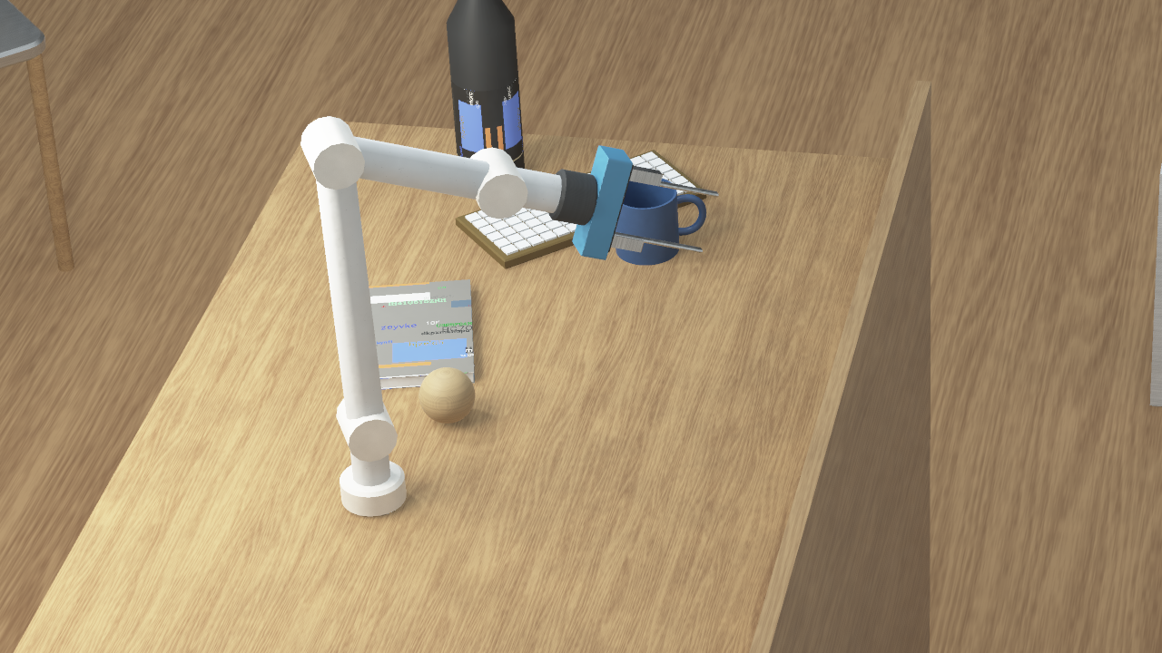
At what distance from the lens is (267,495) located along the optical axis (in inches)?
162.90

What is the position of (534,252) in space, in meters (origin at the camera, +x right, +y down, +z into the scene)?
(-0.059, -0.094, 4.533)

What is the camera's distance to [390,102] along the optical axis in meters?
6.758

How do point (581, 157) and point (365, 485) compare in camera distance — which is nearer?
point (365, 485)

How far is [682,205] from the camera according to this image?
462.6 centimetres

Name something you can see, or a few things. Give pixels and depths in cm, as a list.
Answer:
- ball (447, 394): 419.9 cm
- book (422, 330): 438.4 cm

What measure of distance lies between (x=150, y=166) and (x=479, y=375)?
7.884ft

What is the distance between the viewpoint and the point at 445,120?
6693 mm

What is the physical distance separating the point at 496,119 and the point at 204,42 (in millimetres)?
2477

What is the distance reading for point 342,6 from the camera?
279.29 inches

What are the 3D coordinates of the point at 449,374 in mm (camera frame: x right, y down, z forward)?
(-155, 56, 4211)

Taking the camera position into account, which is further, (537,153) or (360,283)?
(537,153)

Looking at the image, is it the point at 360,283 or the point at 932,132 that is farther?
the point at 932,132

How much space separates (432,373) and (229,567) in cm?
36.6

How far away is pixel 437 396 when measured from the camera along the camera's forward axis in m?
4.201

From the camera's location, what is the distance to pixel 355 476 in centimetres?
408.6

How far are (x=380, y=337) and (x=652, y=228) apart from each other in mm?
378

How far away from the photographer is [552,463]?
4162 mm
